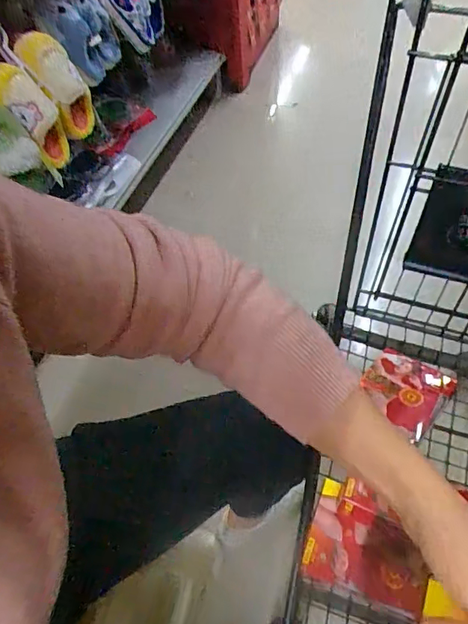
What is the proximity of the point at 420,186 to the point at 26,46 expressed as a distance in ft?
2.558

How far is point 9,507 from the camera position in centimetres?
24.9

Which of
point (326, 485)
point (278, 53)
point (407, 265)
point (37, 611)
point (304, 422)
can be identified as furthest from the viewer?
point (278, 53)

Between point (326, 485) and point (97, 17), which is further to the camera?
point (97, 17)

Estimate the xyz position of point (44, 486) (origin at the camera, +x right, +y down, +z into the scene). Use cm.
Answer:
(-10.9, 10.1, 26.8)

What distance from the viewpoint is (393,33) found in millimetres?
536

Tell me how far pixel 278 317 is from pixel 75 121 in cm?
84.4

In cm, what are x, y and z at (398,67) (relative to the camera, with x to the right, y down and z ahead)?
(20.7, -30.8, 58.5)

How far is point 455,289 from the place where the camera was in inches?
26.74

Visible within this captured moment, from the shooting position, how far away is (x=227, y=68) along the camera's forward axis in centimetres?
168.0

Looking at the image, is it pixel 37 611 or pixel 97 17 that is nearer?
pixel 37 611

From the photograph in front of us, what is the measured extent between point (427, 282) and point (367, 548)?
0.377 metres

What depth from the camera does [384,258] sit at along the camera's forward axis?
0.709 metres

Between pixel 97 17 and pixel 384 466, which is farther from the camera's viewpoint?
pixel 97 17

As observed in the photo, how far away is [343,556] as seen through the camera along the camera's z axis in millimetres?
567

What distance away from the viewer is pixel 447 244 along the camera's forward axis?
0.652 m

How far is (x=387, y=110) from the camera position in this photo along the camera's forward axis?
67.6 centimetres

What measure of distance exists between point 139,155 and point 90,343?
1.297 meters

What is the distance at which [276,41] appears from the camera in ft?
7.713

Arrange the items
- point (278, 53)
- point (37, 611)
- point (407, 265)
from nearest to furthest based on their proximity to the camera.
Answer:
point (37, 611)
point (407, 265)
point (278, 53)

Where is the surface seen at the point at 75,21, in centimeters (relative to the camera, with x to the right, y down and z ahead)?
(-35.4, -64.8, 103.9)

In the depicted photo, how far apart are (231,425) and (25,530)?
1.275 feet

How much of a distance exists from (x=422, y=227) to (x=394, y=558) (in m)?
0.429
